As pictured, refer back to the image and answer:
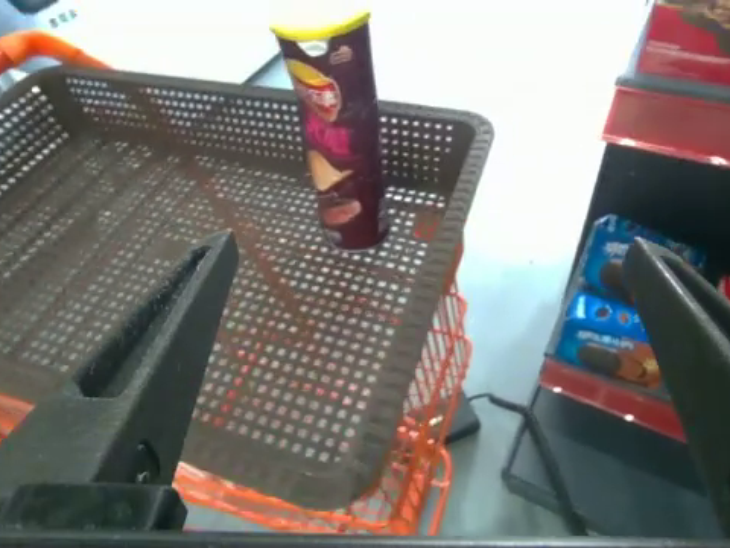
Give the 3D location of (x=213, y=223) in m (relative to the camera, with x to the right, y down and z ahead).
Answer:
(-0.153, -0.052, 0.513)

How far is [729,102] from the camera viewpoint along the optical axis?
0.334 metres

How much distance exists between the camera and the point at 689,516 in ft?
2.816

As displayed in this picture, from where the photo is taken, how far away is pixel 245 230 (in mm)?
501

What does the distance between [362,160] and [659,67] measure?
22.9cm

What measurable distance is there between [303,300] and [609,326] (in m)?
0.391

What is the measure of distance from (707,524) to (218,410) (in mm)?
928

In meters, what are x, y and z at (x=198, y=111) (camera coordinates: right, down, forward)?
(-0.183, -0.179, 0.559)

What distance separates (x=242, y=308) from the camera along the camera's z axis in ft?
1.448

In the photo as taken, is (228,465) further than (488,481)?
No

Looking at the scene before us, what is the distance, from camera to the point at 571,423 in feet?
3.286

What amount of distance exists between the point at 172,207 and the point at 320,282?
203mm

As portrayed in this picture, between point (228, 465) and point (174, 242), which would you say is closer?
point (228, 465)

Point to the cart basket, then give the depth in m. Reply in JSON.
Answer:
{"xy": [57, 93], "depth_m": 0.611}

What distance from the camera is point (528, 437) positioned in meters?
1.015

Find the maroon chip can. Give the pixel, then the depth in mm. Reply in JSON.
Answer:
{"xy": [338, 130], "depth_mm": 358}

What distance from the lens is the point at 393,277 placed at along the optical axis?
437 millimetres

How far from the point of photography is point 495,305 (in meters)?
1.335

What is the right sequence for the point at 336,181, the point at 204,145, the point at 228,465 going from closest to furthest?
the point at 228,465 → the point at 336,181 → the point at 204,145
